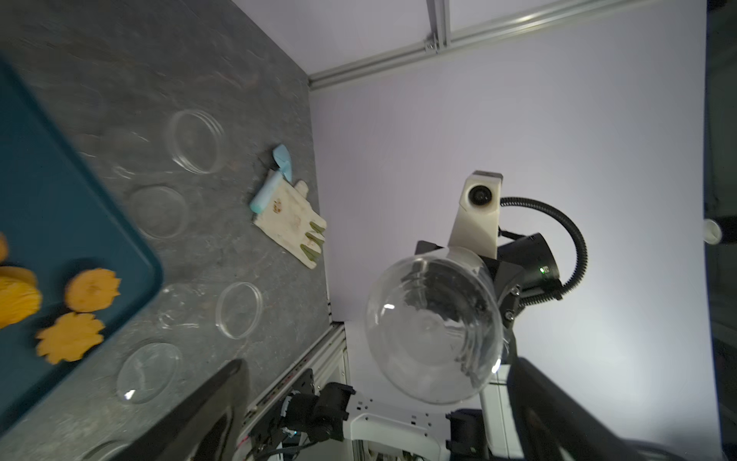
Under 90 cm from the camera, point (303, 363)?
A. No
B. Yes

B. Yes

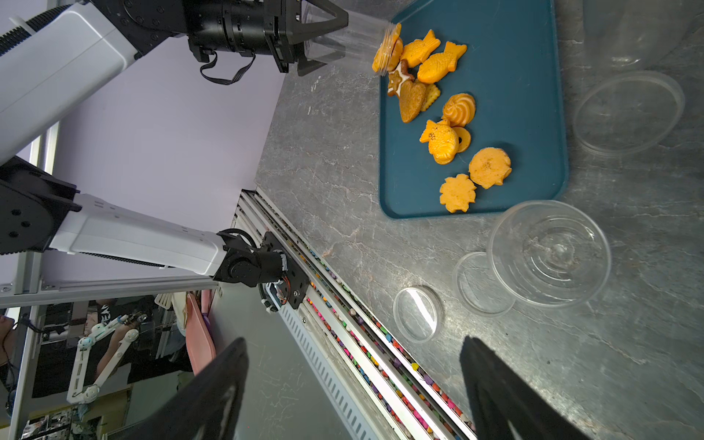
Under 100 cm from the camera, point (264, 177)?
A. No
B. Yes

B. Yes

